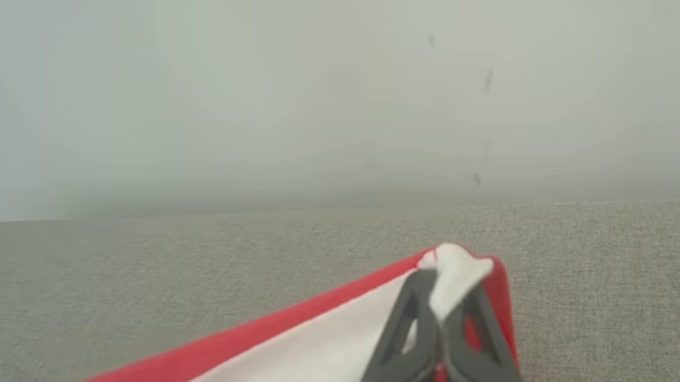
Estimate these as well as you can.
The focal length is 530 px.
Q1. Please report the distance between the lens and pixel (x=274, y=98).
A1. 461mm.

Q2. Tell me the distance from the viewpoint to pixel (x=255, y=202).
A2. 549mm.

Q3. Tell which is farther away: pixel (x=91, y=272) or pixel (x=79, y=95).
A3. Pixel (x=79, y=95).

Q4. Estimate depth: pixel (x=23, y=78).
A4. 545mm.

Q5. Work out how far pixel (x=113, y=299) is from the camera's viewpoint.
A5. 315mm.

Q6. Check: pixel (x=153, y=114) nearer than 1000mm to camera? True or false?
A6. True.

Q7. Pixel (x=274, y=98) and pixel (x=91, y=272): distance?
A7. 193mm.

